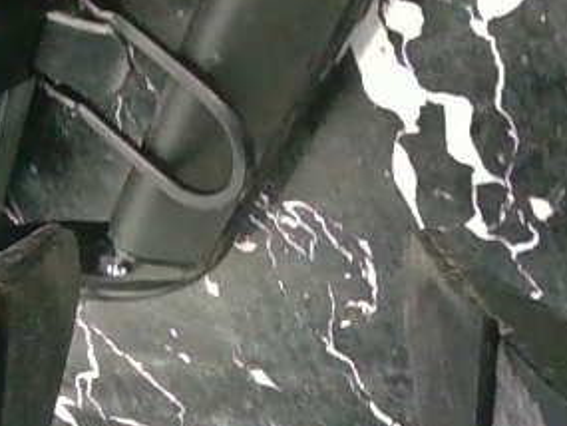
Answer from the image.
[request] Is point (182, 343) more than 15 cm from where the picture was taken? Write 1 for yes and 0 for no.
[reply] 1
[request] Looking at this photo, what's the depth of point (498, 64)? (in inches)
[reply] 5.8 in
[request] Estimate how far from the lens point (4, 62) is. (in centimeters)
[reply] 14.9 cm
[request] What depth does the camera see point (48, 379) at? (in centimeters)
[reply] 13.6 cm
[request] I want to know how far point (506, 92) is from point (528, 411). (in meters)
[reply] 0.081 m
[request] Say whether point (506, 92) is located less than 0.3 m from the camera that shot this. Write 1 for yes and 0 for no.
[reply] 1
